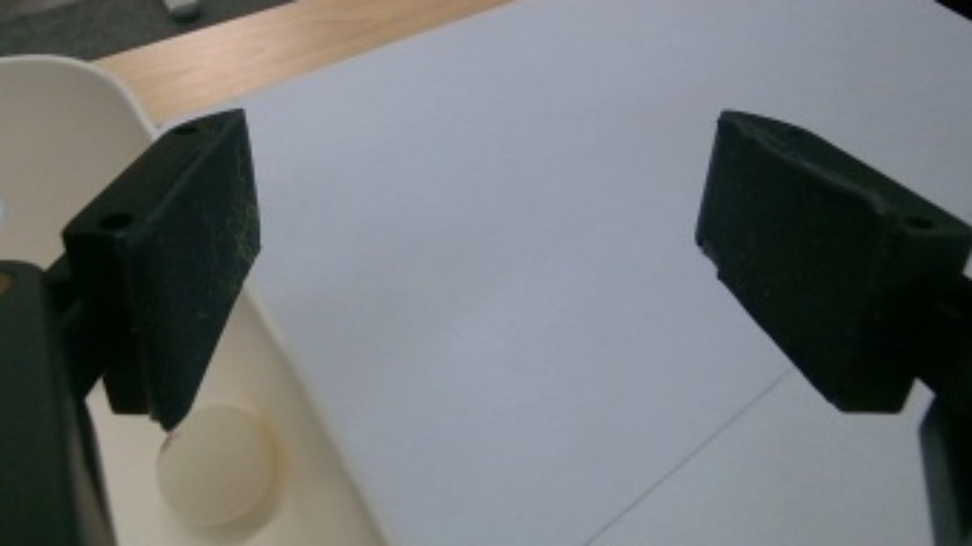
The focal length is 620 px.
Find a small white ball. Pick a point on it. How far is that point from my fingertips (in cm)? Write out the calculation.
Where the fingertips would meet: at (467, 176), depth ≈ 10.8 cm
Small white ball: at (212, 467), depth ≈ 22.9 cm
Forward = object depth - fingertip depth = 22.9 - 10.8 = 12.1 cm
Right of the fingertips ≈ -8.9 cm
Down from the fingertips ≈ 10.3 cm
Distance = √(forward² + right² + down²) = √(12.1² + (-8.9)² + 10.3²) = 18.2 cm
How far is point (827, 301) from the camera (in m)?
0.082
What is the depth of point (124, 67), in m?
0.424
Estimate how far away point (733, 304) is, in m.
0.317
